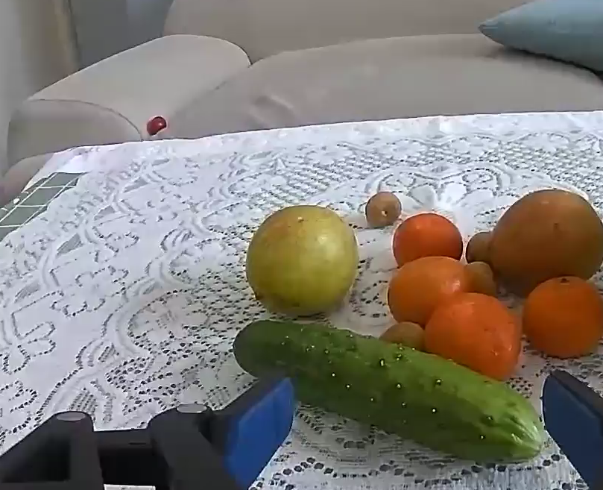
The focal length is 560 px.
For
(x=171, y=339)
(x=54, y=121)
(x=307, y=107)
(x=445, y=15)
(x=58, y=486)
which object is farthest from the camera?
(x=445, y=15)

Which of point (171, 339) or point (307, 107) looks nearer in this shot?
point (171, 339)

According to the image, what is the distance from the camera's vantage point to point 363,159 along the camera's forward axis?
1.831ft

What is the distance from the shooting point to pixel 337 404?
242mm

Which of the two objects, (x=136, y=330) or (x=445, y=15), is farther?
(x=445, y=15)

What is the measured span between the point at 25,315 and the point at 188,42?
1022 mm

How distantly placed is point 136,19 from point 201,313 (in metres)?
1.588

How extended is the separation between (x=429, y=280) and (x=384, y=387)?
0.260ft

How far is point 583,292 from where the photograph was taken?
253 millimetres

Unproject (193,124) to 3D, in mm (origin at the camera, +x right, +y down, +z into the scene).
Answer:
(-171, -183, 841)

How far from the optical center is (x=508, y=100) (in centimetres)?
68.9

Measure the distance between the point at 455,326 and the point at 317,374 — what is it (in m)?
0.067

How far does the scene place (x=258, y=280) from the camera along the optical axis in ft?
1.032

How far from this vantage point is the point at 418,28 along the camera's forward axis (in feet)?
4.123

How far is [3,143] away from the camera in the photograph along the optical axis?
2387 mm

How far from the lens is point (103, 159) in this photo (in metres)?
0.726

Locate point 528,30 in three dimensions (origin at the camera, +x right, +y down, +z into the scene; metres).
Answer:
(0.360, -0.357, 0.811)

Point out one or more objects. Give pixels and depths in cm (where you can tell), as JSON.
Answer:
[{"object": "cucumber", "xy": [389, 390], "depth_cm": 22.4}, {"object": "lace tablecloth", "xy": [117, 274]}, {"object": "brownish pear", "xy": [549, 241], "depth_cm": 27.9}, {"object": "yellow-green pear", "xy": [301, 261], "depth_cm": 30.7}]
